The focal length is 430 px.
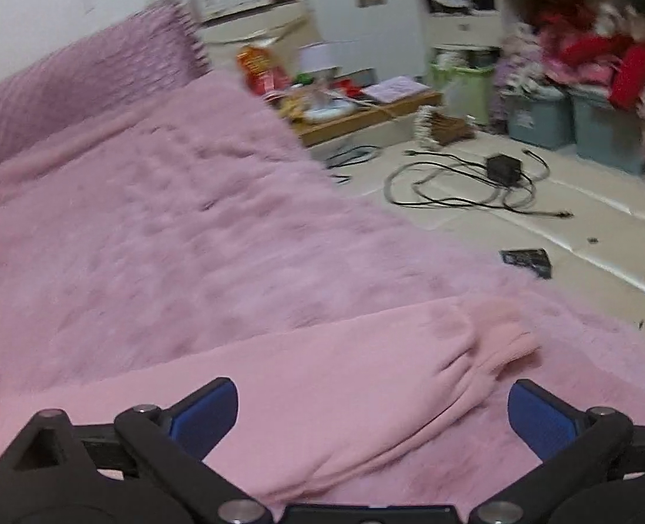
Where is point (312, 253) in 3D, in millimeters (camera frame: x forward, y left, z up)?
(544, 12, 11)

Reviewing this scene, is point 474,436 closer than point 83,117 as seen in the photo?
Yes

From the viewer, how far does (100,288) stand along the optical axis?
64.2cm

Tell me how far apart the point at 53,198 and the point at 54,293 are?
1.697 ft

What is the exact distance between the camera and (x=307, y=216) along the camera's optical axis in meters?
0.611

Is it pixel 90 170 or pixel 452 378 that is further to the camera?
pixel 90 170

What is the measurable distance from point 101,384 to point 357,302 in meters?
0.305

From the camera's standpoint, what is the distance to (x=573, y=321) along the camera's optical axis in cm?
38.0

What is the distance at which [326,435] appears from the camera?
331 millimetres

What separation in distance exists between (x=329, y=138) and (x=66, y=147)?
899 mm

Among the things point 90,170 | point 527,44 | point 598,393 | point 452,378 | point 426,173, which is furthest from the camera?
point 527,44

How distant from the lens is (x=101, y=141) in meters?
1.268

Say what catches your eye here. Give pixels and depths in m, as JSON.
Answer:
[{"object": "charger", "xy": [504, 168], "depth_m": 0.731}]

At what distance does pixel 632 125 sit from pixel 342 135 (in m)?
1.196

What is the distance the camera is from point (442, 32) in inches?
81.35

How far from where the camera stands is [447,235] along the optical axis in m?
0.634

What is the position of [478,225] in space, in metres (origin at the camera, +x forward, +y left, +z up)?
(0.643, -0.240, 0.058)

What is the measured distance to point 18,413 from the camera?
42.7 centimetres
